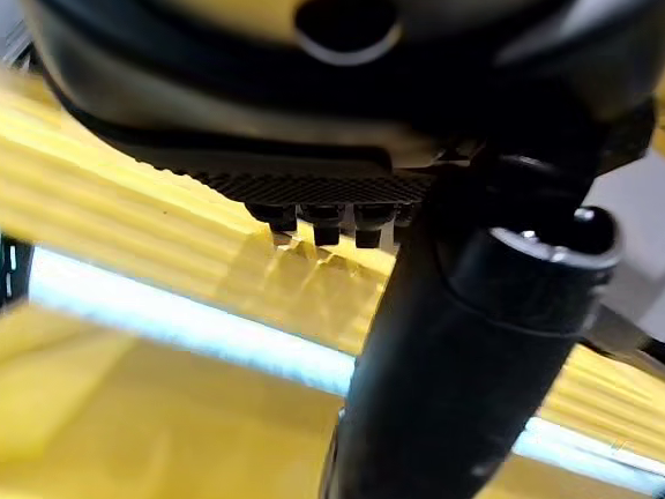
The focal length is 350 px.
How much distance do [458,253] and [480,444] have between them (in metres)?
0.042

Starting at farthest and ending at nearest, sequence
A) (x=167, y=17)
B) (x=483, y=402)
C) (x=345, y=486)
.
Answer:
1. (x=345, y=486)
2. (x=483, y=402)
3. (x=167, y=17)

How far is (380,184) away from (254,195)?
0.034 meters

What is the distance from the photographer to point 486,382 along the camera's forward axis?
63mm

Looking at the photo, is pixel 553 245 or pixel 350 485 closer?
pixel 553 245

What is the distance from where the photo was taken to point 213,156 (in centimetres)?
6.3

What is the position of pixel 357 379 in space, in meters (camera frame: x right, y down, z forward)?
(0.006, 0.032, 0.083)

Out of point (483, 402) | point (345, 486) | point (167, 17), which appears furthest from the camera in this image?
point (345, 486)

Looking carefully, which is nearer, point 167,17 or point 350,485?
point 167,17

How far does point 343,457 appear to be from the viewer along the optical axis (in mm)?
87

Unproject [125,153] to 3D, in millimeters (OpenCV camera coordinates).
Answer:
(-37, -17, 67)

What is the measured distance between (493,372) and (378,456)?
0.036m

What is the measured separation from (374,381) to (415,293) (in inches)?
0.92

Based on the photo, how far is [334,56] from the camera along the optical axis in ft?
0.151

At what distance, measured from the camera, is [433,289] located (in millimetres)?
63

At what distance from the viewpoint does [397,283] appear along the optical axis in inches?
2.85

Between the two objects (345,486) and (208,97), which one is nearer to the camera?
(208,97)

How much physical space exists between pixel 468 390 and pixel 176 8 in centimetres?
7.4

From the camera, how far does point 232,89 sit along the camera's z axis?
5.0 cm

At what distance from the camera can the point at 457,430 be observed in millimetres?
68

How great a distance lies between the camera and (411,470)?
0.075 m

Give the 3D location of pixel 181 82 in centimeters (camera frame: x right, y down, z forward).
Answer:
(-2.0, -2.2, 5.0)
